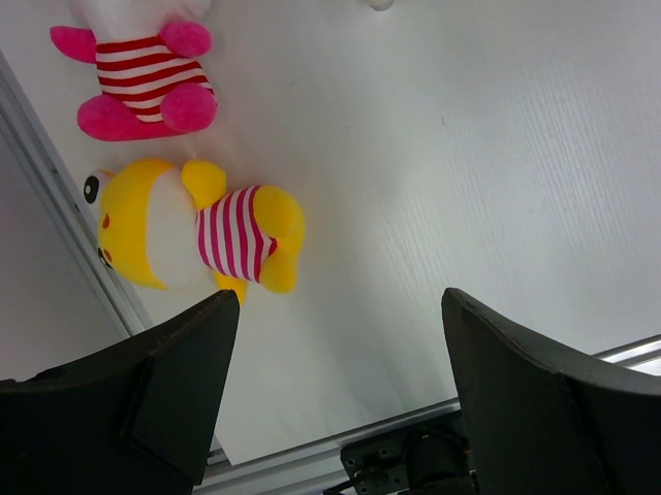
How much do the fingers need to go left or right to get in line with the pink-limbed toy at (139, 77)?
[A] left by 6.0 inches
[B] right by 6.0 inches
Answer: A
How much do the fingers need to go left or right to get in line with the yellow toy at (191, 232)?
[A] left by 4.8 inches
[B] right by 4.8 inches
Answer: A
Along the approach axis, how far is the yellow toy at (191, 232) ahead of the jaws?
[A] 3.7 inches
[B] 5.6 inches
[C] 8.5 inches
[D] 2.4 inches
Answer: B
